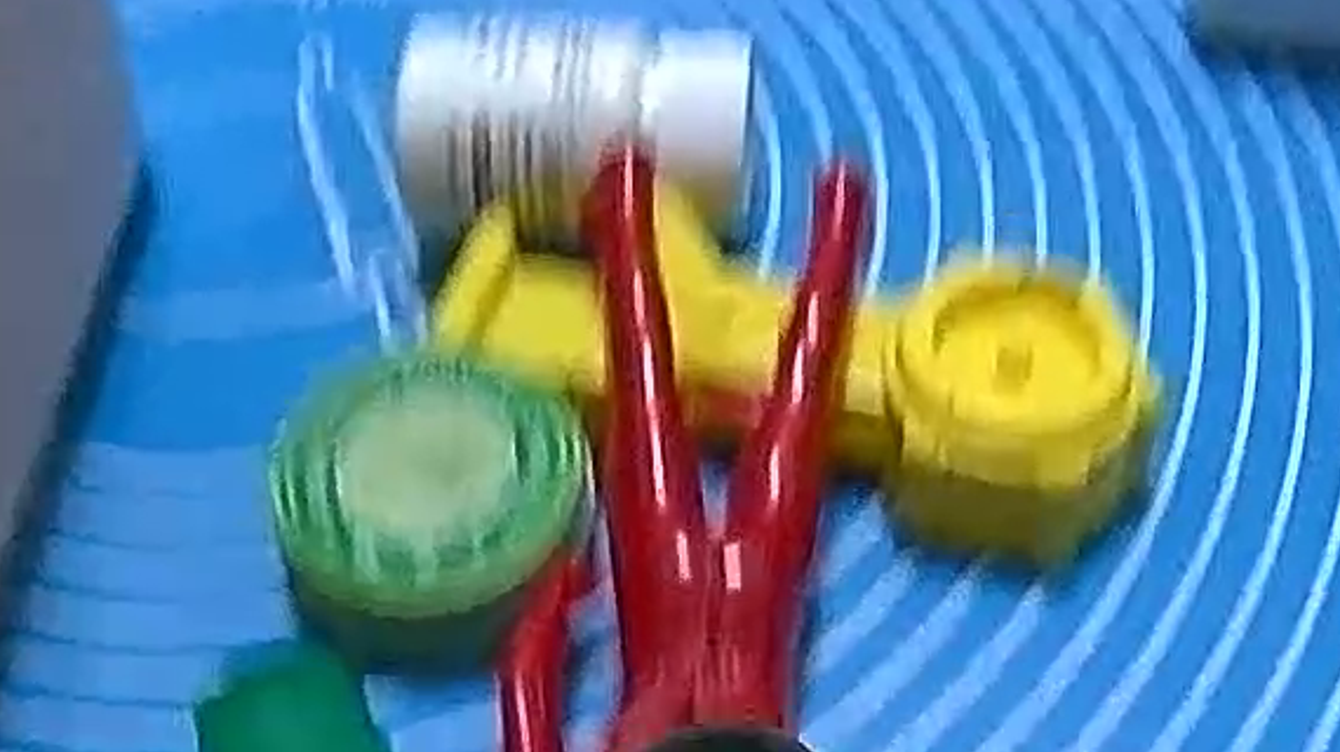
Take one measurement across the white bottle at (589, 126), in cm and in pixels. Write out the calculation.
Actual span ≈ 6.1 cm
Edge pixels: (395, 130), (748, 124)
Span in pixels = √((748 − 395)² + (130 − 124)²) = 353 px
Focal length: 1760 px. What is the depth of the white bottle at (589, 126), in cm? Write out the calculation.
Distance = focal length × actual span ÷ span in pixels = 1760 × 6.1 ÷ 353 = 30.4 cm
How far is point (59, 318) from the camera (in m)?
0.283
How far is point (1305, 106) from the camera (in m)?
0.343
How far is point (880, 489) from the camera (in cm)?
28.7
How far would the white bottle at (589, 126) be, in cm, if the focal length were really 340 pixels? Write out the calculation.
Distance = focal length × actual span ÷ span in pixels = 340 × 6.1 ÷ 353 = 5.9 cm
